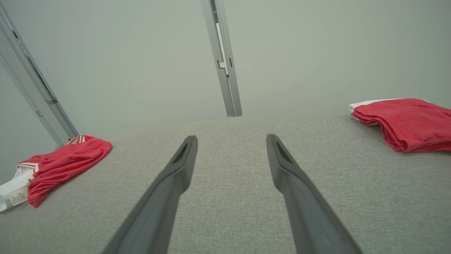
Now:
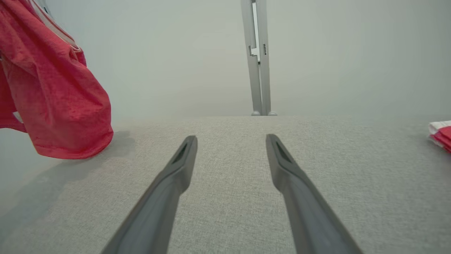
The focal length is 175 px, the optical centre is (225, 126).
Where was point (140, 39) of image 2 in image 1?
[117, 59]
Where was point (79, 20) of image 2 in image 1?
[54, 44]
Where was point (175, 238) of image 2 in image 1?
hidden
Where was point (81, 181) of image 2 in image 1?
[78, 184]
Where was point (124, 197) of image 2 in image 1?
[122, 187]
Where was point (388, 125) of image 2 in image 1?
[324, 111]
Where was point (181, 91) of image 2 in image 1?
[159, 104]
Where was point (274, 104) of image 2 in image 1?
[244, 109]
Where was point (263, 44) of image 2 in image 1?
[229, 58]
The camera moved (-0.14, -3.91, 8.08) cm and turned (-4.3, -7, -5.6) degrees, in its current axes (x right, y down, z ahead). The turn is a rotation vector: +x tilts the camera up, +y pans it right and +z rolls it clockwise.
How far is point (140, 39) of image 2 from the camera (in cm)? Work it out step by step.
Same point in image 1: (117, 59)
Lens distortion: small
Corrected for the turn = (117, 59) rotated by (4.3, 7, 5.6) degrees = (149, 39)
Disparity in x = 149 - 140 = 9 px, too small to triangulate
Estimated depth ≈ 76.4 cm
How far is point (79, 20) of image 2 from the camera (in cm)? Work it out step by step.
Same point in image 1: (54, 44)
Lens distortion: too large to triangulate
Estimated depth ≈ 81.5 cm
